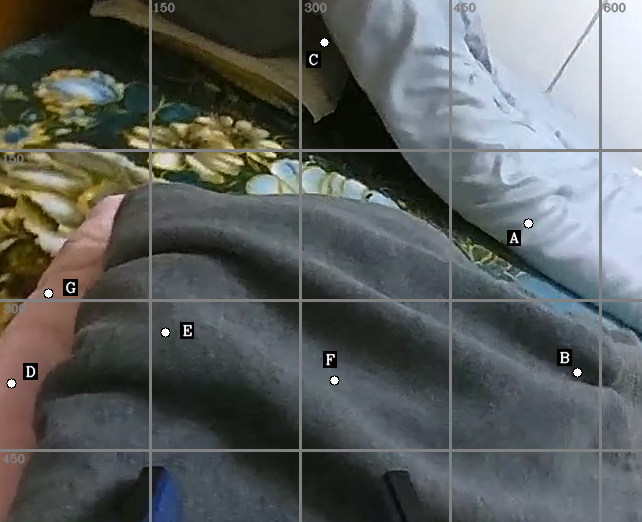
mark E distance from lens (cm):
12.3
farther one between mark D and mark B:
mark B
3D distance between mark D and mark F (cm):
9.3
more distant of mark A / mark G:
mark A
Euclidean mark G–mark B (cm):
17.9
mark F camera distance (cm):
13.7
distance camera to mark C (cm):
54.0
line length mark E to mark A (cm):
52.2
